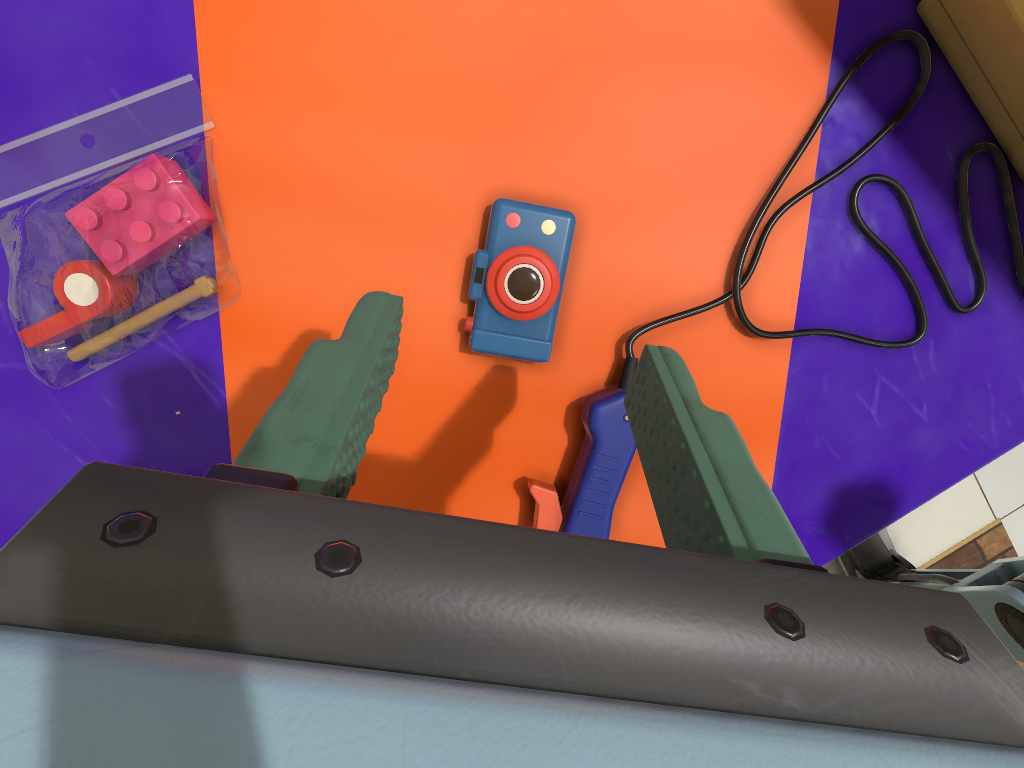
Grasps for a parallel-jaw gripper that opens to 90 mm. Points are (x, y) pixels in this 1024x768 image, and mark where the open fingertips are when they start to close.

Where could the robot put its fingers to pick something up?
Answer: [[443, 267], [587, 295]]

